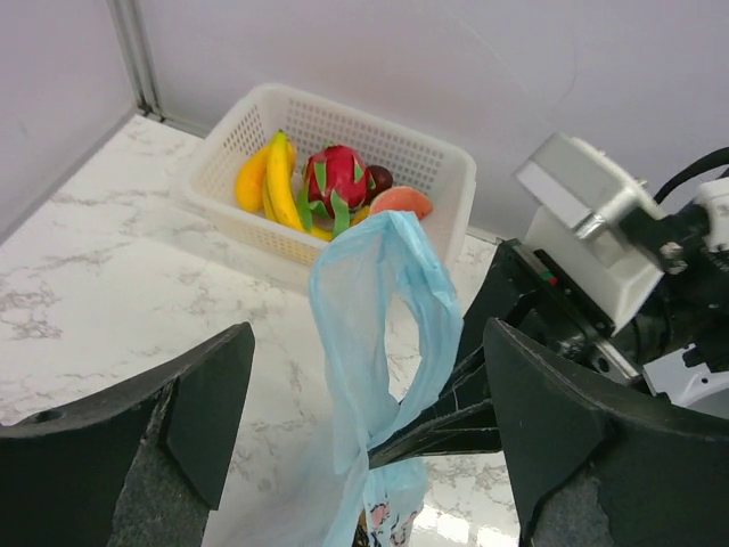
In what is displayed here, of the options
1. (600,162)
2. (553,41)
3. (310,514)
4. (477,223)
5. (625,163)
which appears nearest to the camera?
(600,162)

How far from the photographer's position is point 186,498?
0.10 metres

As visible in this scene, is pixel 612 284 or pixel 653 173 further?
pixel 653 173

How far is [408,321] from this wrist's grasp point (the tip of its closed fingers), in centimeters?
46.2

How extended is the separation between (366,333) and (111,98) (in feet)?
2.32

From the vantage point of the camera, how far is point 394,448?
0.709ft

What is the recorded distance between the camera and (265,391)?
521 millimetres

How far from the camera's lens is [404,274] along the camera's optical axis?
16.6 cm

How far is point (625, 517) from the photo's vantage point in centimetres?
6.7

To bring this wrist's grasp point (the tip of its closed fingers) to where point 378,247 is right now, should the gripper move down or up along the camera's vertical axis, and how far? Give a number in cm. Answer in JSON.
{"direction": "up", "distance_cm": 2.9}

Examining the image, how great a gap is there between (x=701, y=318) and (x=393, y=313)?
0.41 metres

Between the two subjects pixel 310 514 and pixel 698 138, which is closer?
pixel 310 514

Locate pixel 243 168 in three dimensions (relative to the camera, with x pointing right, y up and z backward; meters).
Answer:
(-0.179, 0.149, -0.622)

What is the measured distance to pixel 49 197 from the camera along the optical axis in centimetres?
60.3

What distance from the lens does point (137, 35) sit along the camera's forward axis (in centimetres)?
66.3

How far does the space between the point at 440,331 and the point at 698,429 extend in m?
0.10

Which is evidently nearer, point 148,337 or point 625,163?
point 148,337

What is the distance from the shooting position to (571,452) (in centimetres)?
8.4

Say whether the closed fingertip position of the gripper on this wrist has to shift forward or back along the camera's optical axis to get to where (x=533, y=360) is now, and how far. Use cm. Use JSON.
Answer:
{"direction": "back", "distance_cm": 4.0}

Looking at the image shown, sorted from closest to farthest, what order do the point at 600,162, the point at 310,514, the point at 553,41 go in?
the point at 600,162
the point at 310,514
the point at 553,41

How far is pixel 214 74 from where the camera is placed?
694 millimetres

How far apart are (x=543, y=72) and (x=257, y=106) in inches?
15.53

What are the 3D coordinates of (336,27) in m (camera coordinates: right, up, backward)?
(-0.046, 0.326, -0.584)

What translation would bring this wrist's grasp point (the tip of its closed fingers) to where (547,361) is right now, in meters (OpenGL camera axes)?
(0.045, -0.003, 0.040)

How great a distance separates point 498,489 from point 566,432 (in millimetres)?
489

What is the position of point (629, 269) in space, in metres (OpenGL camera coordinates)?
(0.097, 0.002, -0.166)

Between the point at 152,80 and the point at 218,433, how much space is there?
78.2 cm
